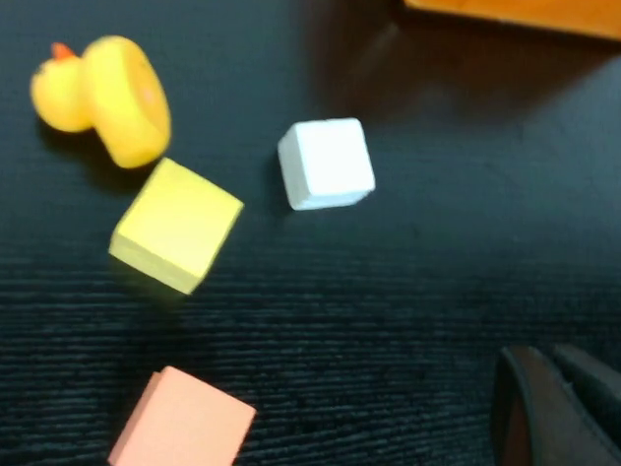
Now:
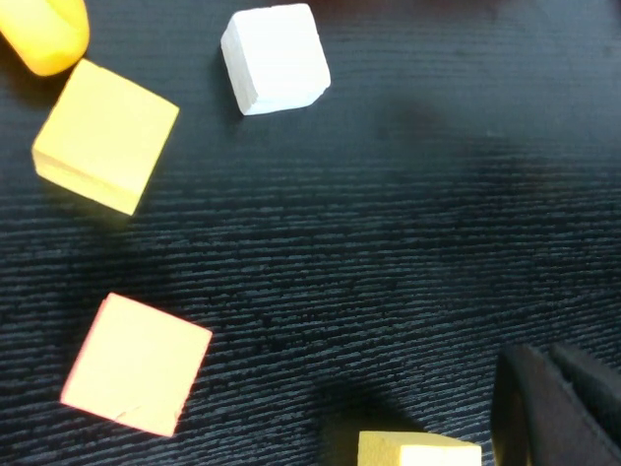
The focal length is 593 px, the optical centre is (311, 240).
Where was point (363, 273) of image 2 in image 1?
[393, 362]
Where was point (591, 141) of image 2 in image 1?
[612, 251]
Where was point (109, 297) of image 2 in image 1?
[166, 369]
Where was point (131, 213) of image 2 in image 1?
[188, 293]
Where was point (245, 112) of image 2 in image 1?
[295, 207]
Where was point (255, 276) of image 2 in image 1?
[293, 358]
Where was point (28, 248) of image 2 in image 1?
[93, 320]
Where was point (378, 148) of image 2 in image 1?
[411, 245]
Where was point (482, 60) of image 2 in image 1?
[509, 172]
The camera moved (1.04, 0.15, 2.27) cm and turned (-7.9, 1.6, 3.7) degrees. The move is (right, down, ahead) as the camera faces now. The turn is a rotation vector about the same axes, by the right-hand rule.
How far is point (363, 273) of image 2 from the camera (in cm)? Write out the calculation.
Same point in image 1: (393, 362)
Lens distortion: small
Without the rotation = (393, 362) rotated by (7.9, -1.6, -3.7) degrees = (380, 274)
Parallax in x = 380 - 363 = 17 px
Pixels from centre = 380 - 311 = 69 px
Depth = (focal length * move right - pixels from centre * move ahead) / parallax = (593 * 1.04 - 69 * 2.27) / 17 = (616.72 - 156.63) / 17 = 460.09 / 17 = 27.1 cm
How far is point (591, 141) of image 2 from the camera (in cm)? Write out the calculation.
Same point in image 1: (612, 251)
Lens distortion: small
Without the rotation = (612, 251) rotated by (7.9, -1.6, -3.7) degrees = (592, 150)
Parallax in y = 150 - 141 = 9 px, too small to triangulate
Estimated depth ~ 34.1 cm
